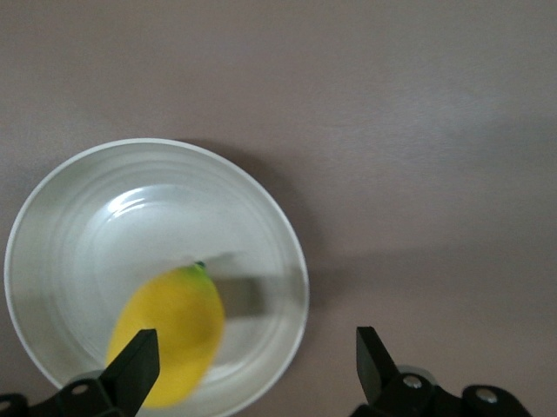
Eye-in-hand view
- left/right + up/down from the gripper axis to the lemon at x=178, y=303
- left 1.9 inches, up 0.0 inches
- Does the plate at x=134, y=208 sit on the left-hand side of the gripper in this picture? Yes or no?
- yes
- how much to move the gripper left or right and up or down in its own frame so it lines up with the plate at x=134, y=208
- left 3.5 inches, up 2.1 inches
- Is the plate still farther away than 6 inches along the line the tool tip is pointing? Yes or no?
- no
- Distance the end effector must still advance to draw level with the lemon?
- 1.4 inches
